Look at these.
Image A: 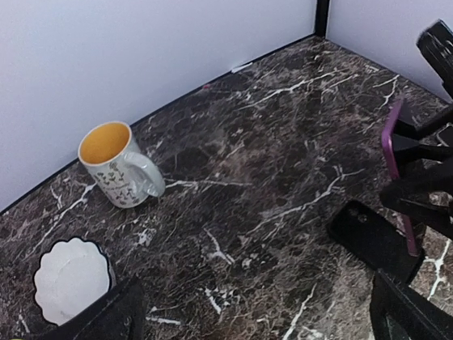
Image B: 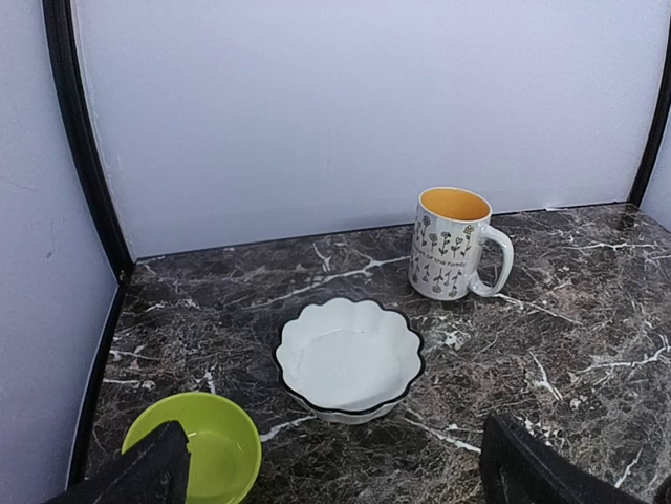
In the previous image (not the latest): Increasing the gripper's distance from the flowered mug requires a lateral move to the right.
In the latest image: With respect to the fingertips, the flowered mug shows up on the right side of the frame.
